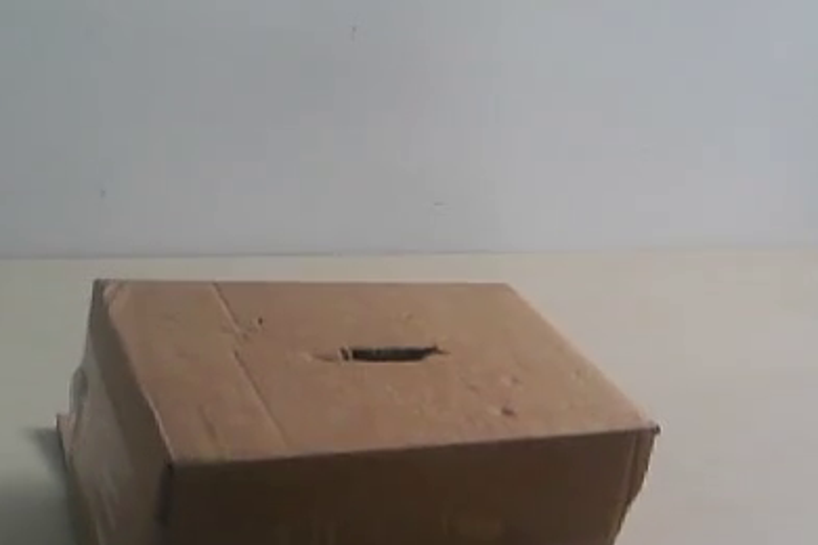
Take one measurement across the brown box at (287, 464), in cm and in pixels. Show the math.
True size ≈ 22.4 cm
Endpoints: (75, 504), (627, 402)
Apparent size = √((627 - 75)² + (504 - 402)²) = 561 px
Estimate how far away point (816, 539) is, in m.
0.55
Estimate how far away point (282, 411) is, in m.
0.35
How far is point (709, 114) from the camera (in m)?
0.86
